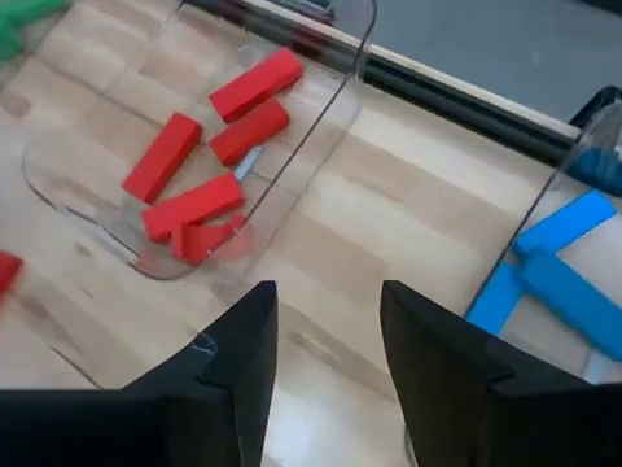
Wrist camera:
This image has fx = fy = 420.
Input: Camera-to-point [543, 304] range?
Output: 12.7 inches
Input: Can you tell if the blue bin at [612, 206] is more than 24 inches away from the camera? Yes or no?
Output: no
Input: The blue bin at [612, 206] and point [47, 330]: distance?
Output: 18.9 inches
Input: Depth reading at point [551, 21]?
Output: 53.1 inches
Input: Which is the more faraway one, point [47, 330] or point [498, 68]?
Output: point [498, 68]
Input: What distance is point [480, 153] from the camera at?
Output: 14.4 inches
